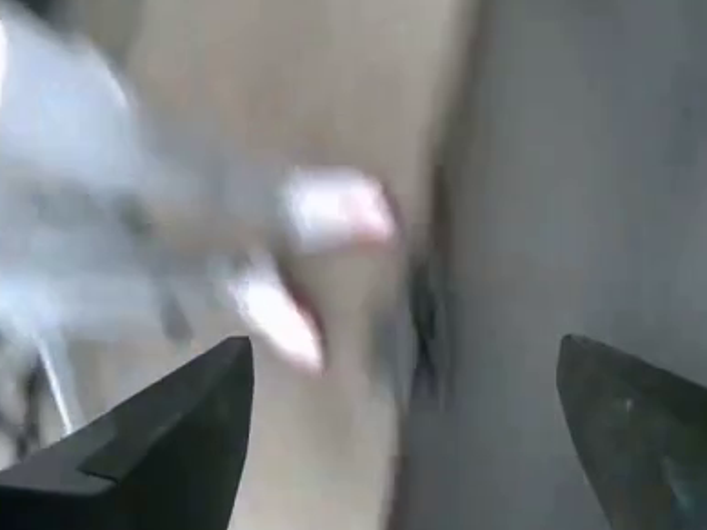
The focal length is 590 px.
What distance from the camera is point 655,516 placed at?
0.078 metres

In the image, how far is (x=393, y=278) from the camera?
15.25 inches

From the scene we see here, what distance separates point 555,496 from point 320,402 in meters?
0.162

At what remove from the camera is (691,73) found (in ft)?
1.056

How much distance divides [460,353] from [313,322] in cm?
11.7

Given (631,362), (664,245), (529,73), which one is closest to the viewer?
(631,362)

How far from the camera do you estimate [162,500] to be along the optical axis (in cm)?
6.7

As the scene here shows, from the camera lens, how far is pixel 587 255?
329 mm

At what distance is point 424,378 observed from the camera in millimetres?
360

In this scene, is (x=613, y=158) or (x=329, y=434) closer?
(x=613, y=158)

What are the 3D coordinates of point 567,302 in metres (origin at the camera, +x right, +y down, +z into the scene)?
(0.120, 0.021, 0.330)

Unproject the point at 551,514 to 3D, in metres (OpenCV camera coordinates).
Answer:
(0.105, 0.133, 0.312)

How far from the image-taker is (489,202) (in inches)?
14.34

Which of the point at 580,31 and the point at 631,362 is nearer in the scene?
the point at 631,362

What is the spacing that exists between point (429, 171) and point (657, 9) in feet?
0.530

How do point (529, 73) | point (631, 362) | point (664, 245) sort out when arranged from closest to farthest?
point (631, 362)
point (664, 245)
point (529, 73)

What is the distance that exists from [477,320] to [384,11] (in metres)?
0.240

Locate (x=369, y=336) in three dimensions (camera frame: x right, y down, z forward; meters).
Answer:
(0.011, 0.047, 0.391)

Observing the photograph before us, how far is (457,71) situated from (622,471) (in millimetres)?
349

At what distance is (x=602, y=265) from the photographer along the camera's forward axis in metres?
0.325

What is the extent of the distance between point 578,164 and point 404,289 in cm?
12.9

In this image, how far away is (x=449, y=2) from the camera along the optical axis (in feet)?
1.338
